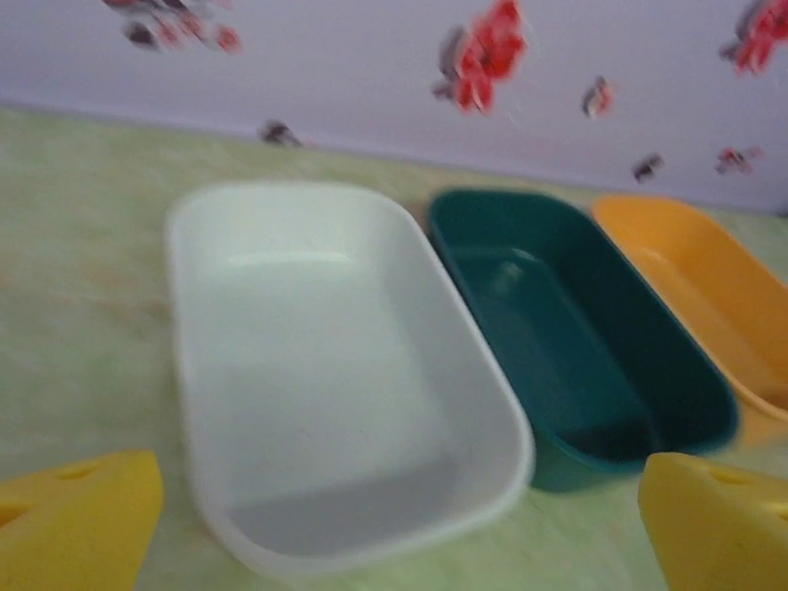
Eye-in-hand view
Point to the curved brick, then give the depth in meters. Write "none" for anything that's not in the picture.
none
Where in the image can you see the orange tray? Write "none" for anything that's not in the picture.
[702, 283]
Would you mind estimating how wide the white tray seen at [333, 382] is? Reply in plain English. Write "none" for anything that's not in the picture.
Close to 0.164 m.
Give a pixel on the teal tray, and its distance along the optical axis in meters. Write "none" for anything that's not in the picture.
[579, 357], 0.386 m
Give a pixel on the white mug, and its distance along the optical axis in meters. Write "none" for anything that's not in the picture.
none
